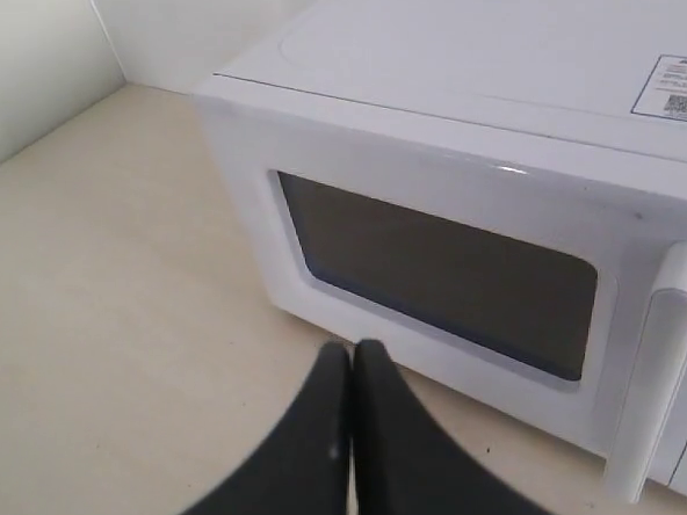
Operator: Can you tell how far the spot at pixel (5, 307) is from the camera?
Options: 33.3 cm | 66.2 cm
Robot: 66.2 cm
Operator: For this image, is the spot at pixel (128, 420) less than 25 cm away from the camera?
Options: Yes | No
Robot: No
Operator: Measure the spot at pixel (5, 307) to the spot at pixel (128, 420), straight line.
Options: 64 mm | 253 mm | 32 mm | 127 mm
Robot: 253 mm
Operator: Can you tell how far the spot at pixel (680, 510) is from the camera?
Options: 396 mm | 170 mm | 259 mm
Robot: 396 mm
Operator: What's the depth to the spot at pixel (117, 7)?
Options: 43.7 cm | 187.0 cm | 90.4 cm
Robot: 90.4 cm
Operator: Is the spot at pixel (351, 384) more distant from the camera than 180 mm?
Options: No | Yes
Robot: No
